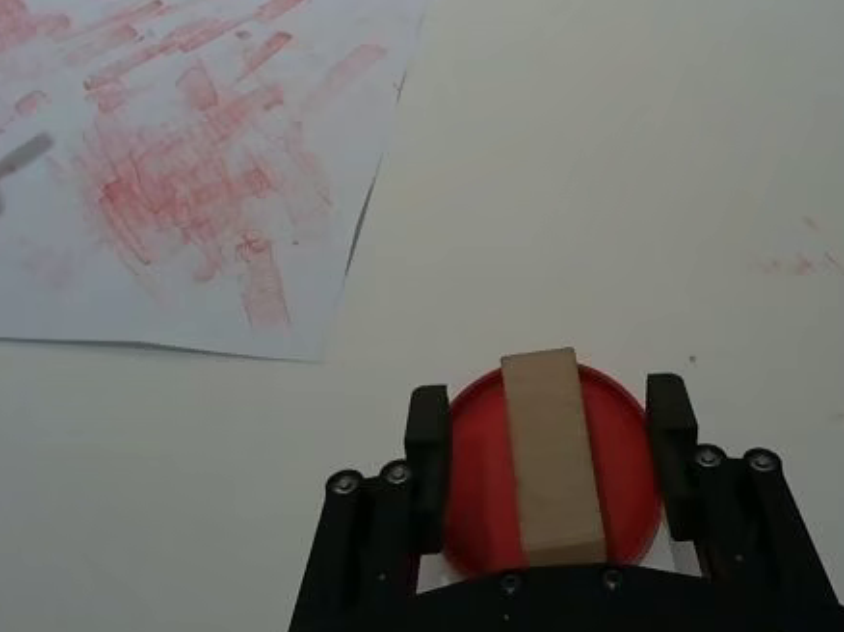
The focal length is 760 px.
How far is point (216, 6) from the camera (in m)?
0.328
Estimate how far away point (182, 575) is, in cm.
20.1
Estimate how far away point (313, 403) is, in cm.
22.7
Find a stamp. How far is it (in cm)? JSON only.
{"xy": [557, 455], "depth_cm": 15.8}
